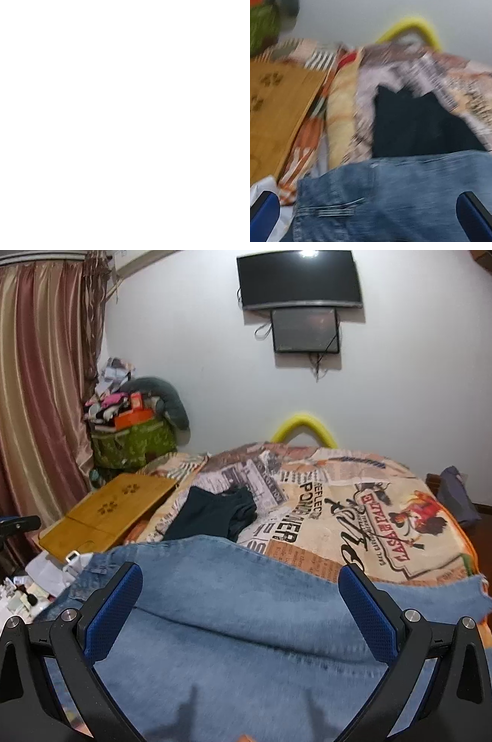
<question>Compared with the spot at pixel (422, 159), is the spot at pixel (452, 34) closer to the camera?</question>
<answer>No</answer>
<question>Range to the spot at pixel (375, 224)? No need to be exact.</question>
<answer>27 centimetres</answer>
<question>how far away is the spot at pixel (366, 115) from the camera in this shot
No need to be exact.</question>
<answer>51 centimetres</answer>
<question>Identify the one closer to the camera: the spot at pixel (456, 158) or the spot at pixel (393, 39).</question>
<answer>The spot at pixel (456, 158)</answer>
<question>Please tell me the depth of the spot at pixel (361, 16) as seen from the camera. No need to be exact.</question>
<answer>136 centimetres</answer>
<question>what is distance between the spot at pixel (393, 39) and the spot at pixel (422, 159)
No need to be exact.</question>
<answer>126 centimetres</answer>
